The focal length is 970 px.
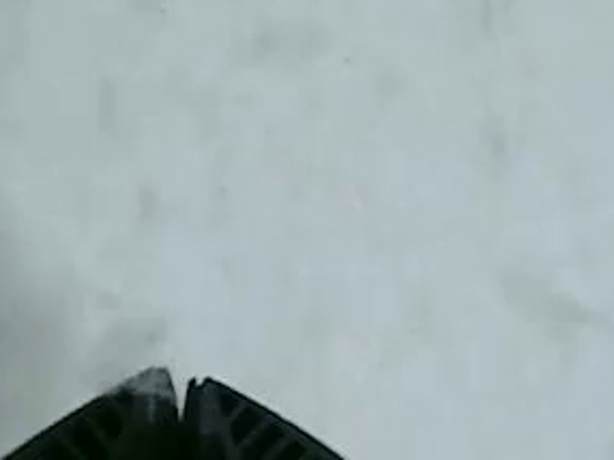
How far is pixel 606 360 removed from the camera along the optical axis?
0.21m

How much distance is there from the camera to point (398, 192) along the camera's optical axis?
0.20 m

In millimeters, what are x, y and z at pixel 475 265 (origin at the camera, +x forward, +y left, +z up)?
(200, -34, -7)

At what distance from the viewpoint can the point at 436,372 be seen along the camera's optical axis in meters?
0.19

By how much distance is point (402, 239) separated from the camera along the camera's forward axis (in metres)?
0.19

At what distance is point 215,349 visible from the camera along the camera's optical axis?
174 millimetres

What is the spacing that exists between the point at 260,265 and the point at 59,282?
3.8cm

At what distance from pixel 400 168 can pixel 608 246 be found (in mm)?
52

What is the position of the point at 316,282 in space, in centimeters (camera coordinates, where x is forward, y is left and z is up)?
(18.4, -0.2, -1.0)

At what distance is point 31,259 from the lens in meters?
0.16

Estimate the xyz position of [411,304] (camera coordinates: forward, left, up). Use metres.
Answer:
(0.192, -0.020, -0.015)

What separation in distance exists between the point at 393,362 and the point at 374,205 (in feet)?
0.10

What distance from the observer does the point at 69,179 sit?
167mm

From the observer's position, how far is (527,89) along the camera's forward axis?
0.697ft

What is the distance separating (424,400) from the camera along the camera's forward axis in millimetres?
190

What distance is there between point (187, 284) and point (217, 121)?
1.22 inches

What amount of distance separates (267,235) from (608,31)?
0.10 m
